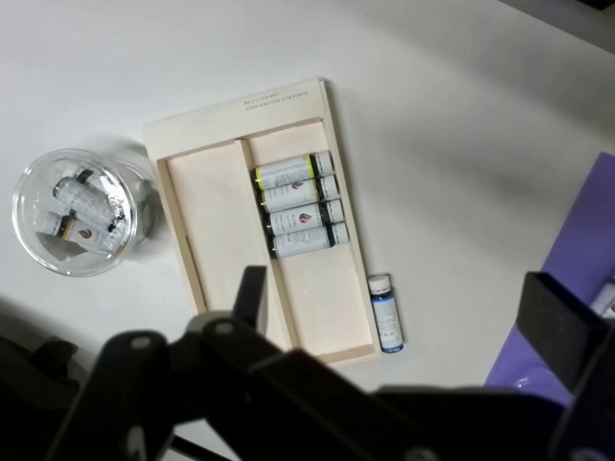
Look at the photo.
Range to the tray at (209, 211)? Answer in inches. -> 19.5 in
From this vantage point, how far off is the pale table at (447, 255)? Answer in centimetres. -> 49.4 cm
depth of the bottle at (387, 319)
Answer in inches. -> 19.8 in
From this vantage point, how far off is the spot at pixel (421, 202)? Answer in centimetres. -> 48.7 cm
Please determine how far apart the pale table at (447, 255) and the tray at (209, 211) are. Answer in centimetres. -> 25.5 cm
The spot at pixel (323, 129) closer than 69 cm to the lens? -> Yes
